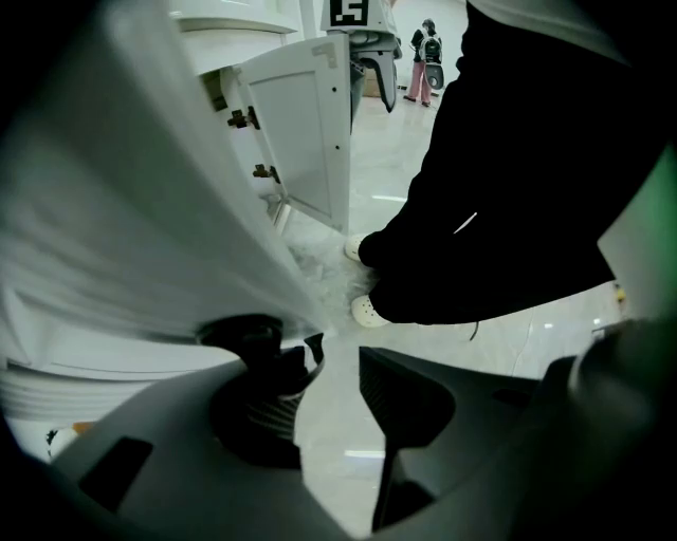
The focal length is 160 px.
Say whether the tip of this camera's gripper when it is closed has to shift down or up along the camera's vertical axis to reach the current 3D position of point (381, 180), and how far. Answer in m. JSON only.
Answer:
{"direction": "up", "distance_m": 0.608}

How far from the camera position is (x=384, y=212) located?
775 mm

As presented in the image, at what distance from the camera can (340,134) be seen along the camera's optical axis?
21.6cm

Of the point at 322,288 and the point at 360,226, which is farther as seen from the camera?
the point at 360,226

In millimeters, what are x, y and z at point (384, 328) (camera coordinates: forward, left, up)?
(572, -179, -215)

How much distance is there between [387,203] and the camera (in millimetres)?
800

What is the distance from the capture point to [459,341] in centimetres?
53.6

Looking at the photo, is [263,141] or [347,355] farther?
[347,355]

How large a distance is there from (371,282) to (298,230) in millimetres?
422

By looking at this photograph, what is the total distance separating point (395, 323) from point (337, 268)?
1.046ft

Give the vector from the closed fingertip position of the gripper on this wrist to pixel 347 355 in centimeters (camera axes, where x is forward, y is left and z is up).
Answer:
(43.0, -3.0, -25.3)

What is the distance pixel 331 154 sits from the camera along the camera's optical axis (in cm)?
26.7

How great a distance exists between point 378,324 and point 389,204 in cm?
62.1

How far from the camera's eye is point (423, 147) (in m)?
1.057

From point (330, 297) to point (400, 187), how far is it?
757 millimetres

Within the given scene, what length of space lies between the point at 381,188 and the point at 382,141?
64.8 centimetres

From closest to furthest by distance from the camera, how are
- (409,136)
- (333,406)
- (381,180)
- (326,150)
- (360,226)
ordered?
(326,150) → (333,406) → (360,226) → (381,180) → (409,136)

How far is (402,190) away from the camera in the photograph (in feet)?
2.744

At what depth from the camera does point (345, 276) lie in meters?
0.657

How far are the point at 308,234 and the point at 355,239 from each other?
9.25 inches

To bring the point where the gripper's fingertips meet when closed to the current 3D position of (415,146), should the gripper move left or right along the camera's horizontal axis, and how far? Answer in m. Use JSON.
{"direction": "right", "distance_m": 0.644}

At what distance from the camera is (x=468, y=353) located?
515 millimetres

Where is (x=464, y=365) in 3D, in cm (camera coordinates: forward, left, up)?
(49.9, -52.7, -38.7)

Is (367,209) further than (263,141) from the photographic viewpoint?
Yes

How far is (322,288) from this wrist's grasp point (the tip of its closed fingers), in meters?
0.535

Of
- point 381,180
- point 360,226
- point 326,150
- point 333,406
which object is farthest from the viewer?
point 381,180

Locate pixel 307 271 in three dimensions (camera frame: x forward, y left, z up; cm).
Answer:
(67.2, 12.7, 0.2)
